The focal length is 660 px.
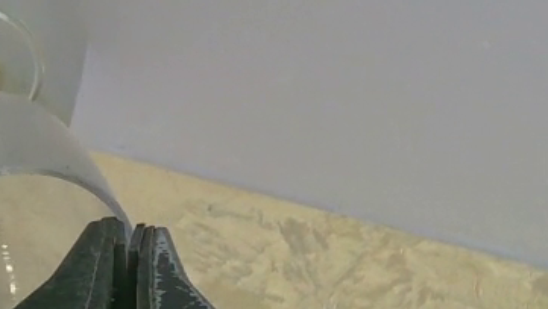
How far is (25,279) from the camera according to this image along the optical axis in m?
0.23

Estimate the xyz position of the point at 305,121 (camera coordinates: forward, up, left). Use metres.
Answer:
(0.313, 0.015, -0.014)

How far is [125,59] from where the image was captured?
294 millimetres

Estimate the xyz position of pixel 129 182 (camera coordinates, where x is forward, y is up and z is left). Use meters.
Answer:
(0.299, -0.013, 0.067)

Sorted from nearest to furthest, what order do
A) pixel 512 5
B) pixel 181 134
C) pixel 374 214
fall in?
pixel 512 5
pixel 181 134
pixel 374 214

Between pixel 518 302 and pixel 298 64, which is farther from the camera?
pixel 518 302

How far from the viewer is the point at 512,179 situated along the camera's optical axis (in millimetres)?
332

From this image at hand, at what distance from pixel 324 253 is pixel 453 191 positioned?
0.244ft

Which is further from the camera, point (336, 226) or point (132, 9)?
point (336, 226)

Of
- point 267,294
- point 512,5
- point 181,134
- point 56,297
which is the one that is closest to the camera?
point 56,297

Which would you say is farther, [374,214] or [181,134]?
[374,214]

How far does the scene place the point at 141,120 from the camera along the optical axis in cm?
30.9

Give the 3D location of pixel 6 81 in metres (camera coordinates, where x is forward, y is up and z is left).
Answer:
(0.297, 0.035, 0.128)

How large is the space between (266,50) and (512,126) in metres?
0.12

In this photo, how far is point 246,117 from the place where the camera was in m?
0.31

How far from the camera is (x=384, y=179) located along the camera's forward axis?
329 mm

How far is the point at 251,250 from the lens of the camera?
0.29 m

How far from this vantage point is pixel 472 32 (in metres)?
0.29

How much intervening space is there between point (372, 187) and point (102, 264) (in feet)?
0.77

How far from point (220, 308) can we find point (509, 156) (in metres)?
0.16

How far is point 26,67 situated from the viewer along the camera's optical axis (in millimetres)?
294

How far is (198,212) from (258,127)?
5.0 cm
